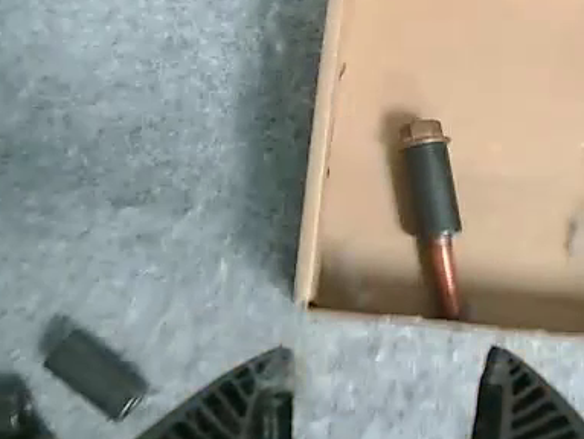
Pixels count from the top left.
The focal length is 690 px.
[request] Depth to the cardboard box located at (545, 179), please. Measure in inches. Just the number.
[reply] 10
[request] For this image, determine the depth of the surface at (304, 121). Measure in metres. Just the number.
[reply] 0.27
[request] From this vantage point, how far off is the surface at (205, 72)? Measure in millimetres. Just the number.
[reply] 278
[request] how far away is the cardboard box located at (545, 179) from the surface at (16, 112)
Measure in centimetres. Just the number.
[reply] 21
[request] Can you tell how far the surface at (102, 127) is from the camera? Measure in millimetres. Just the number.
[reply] 275
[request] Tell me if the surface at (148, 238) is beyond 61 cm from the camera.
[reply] no
